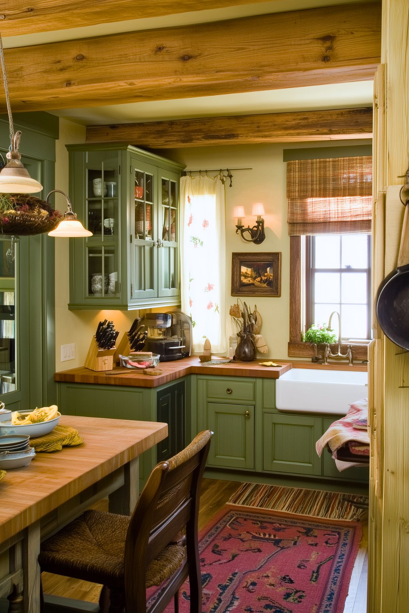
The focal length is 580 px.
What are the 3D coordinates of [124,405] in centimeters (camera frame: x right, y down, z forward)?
(-57, 70, 409)

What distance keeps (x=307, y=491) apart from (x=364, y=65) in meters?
2.97

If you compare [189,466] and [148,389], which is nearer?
[189,466]

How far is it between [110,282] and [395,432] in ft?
9.82

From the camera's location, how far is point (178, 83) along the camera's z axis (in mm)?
2865

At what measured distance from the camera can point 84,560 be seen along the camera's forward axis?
6.52 feet

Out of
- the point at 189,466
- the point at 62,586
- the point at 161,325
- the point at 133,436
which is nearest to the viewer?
the point at 189,466

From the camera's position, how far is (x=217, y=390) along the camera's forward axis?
177 inches

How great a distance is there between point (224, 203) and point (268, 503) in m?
2.49

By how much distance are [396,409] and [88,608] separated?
1.70 meters

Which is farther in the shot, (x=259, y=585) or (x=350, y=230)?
(x=350, y=230)

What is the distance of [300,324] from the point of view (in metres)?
4.85

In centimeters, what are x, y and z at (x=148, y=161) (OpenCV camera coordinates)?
(-43, -112, 449)

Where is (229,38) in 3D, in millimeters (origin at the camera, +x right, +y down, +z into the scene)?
(115, -1262, 2736)

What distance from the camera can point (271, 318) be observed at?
4.96 metres

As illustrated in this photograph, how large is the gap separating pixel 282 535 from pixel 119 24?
298 centimetres

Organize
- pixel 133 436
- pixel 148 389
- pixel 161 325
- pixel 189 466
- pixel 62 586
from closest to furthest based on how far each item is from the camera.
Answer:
pixel 189 466, pixel 133 436, pixel 62 586, pixel 148 389, pixel 161 325

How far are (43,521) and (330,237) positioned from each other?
354 cm

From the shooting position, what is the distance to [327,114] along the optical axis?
4.19m

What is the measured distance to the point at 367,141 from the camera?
15.0 ft

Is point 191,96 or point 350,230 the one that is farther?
point 350,230

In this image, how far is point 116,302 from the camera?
4.19m

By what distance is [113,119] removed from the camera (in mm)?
4406
